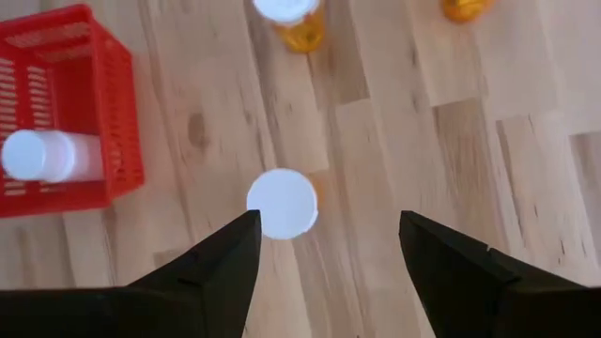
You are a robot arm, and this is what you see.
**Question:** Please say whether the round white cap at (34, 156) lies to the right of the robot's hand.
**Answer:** no

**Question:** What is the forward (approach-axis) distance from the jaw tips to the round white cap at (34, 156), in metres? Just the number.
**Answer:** 0.107

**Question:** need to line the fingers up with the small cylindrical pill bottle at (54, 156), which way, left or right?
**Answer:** left

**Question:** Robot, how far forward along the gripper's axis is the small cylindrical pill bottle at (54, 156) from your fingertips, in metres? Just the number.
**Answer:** 0.112

